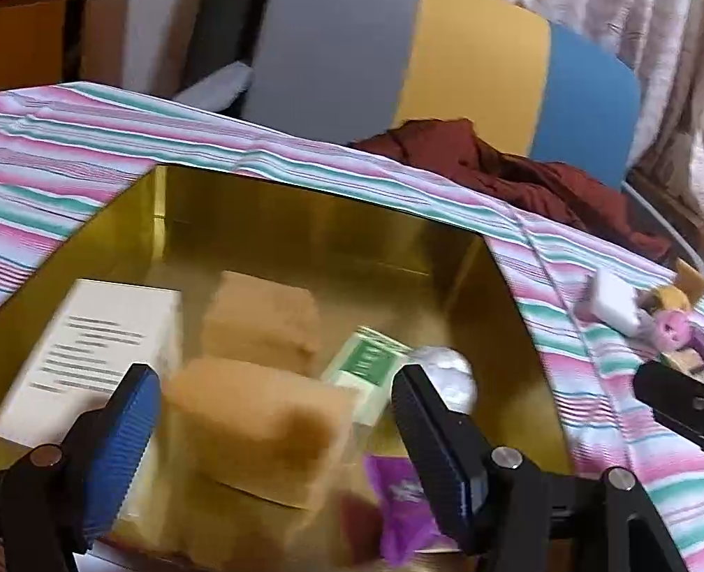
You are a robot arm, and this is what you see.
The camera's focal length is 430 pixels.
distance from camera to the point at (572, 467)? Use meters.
approx. 0.168 meters
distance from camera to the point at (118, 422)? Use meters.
approx. 0.081 meters
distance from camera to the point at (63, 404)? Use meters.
approx. 0.124 meters
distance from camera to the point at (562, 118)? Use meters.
approx. 1.021 meters
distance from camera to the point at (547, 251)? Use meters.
approx. 0.487 meters
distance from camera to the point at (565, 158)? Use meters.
approx. 1.066 meters
